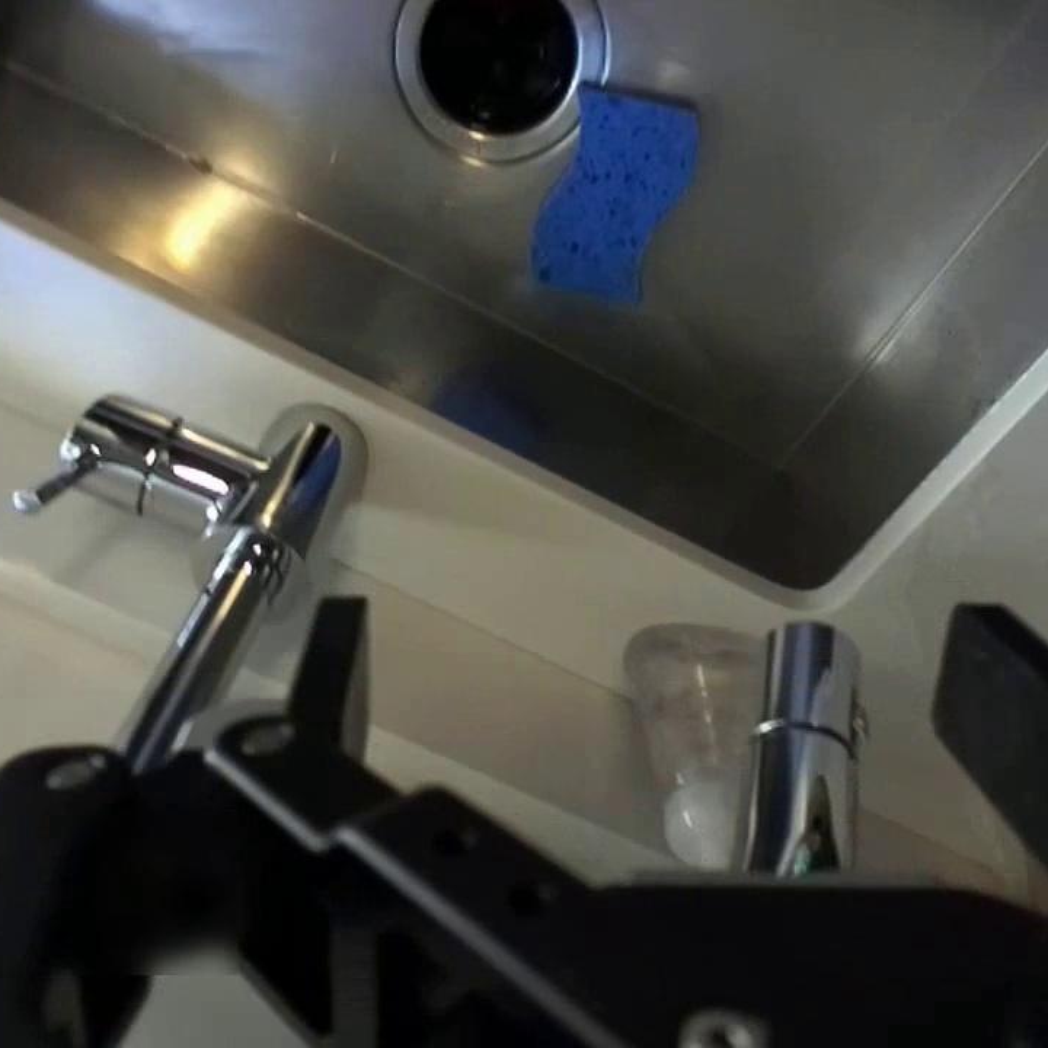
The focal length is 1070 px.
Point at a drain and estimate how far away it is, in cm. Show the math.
Position in the image: (494, 56)
Edges: (398, 80), (597, 80)
Size in pixels = 597 - 398 = 199 px
Physical size ≈ 10.9 cm
Depth = focal length · physical size / size in pixels = 1070 · 10.9 / 199 = 58.6 cm
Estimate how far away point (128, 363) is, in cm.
51.6
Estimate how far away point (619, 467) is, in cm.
60.8
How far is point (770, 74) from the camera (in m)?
0.566
